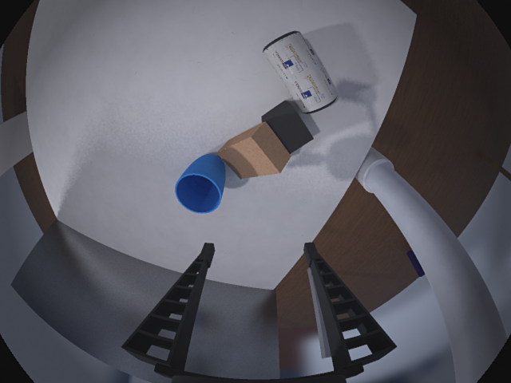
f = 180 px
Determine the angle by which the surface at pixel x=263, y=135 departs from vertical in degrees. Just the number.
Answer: 40
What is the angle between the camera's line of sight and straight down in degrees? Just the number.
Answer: 34
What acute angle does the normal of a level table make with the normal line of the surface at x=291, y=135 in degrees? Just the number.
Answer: 0
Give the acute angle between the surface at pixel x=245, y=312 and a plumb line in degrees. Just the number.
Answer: 0
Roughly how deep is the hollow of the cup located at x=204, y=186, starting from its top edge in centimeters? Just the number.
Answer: 8.9
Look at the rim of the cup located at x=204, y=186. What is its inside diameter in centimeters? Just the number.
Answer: 7.3
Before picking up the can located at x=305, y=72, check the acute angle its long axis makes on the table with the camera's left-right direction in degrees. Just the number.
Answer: 56
